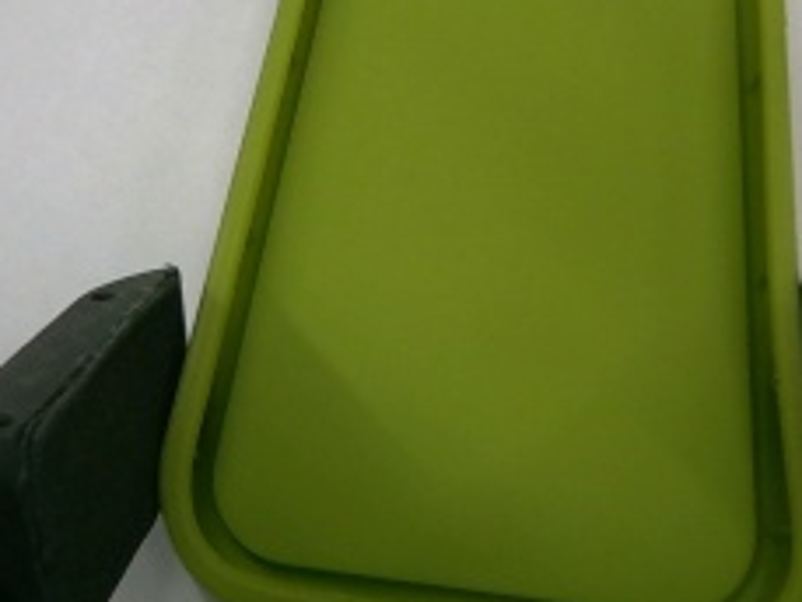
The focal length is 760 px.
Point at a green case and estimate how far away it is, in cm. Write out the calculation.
Pixel: (492, 446)
Edges: (215, 255), (793, 255)
Size in pixels = 793 - 215 = 578 px
Actual size ≈ 6.7 cm
Distance from the camera = focal length * actual size / size in pixels = 760 * 6.7 / 578 = 8.8 cm
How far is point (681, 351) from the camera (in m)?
0.09
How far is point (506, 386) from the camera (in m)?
0.09
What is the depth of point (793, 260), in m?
0.09
